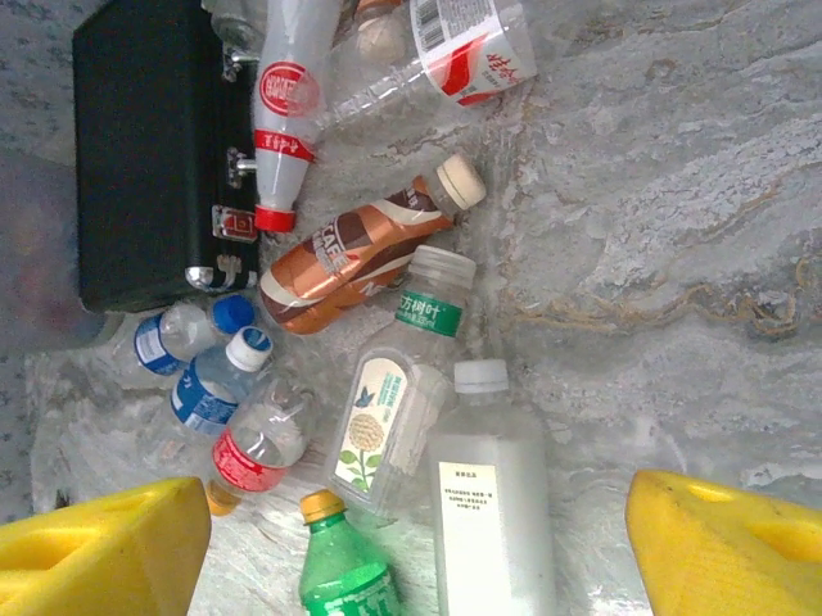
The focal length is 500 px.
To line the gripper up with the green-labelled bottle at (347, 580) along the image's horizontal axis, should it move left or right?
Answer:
left
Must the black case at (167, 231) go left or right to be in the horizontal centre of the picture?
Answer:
right
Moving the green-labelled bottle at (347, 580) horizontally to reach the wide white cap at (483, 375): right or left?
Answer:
right
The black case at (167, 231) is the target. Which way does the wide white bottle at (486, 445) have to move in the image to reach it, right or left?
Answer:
left
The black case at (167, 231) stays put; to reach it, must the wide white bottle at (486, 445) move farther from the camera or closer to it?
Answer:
farther
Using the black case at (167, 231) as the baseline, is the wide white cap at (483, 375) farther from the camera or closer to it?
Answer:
closer
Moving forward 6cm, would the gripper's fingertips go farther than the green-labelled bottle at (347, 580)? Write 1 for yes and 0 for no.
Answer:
0
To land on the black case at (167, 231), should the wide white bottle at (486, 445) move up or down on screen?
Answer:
up
